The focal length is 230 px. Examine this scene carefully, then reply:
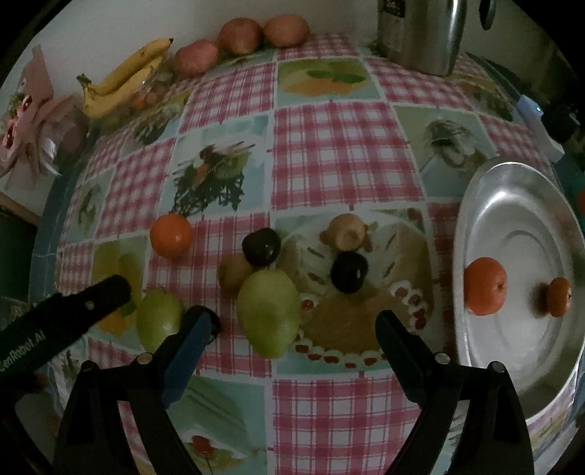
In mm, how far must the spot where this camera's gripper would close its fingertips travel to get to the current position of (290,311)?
5

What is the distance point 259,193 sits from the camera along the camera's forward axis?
18.2 cm

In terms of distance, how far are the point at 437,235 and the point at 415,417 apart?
141 mm

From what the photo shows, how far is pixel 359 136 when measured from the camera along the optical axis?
181mm

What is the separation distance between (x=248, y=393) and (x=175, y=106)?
372 mm

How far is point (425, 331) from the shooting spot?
0.431 feet

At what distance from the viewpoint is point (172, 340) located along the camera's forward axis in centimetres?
8.1

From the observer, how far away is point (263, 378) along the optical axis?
0.467 ft

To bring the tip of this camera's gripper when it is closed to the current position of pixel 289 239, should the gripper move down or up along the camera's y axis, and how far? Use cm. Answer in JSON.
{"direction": "up", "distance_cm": 4.5}

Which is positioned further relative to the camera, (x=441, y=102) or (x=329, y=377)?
(x=441, y=102)

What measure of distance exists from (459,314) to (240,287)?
0.455ft

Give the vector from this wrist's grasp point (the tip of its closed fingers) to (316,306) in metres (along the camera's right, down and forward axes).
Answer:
(0.016, 0.001, 0.022)

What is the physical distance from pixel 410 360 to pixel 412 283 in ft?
0.275

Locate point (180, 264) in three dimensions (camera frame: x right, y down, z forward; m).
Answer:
(-0.097, 0.012, 0.179)

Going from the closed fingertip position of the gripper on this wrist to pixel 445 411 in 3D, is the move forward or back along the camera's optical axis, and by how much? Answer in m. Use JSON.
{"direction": "back", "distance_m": 0.087}

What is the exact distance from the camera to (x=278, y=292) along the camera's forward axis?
0.125 metres

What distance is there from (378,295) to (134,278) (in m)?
0.224

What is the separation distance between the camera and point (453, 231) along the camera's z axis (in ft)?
0.475

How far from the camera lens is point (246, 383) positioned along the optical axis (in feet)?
0.469

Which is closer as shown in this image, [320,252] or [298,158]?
[320,252]

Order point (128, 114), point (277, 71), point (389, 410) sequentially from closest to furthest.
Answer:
point (389, 410), point (277, 71), point (128, 114)

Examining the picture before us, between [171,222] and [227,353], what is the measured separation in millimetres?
111

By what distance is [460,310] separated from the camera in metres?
0.101

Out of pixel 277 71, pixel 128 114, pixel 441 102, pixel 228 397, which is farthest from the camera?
pixel 128 114

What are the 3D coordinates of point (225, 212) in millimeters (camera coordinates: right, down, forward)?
(-56, -32, 183)

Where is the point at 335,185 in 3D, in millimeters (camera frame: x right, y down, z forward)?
(35, -52, 172)

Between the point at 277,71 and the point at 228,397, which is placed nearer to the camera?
the point at 228,397
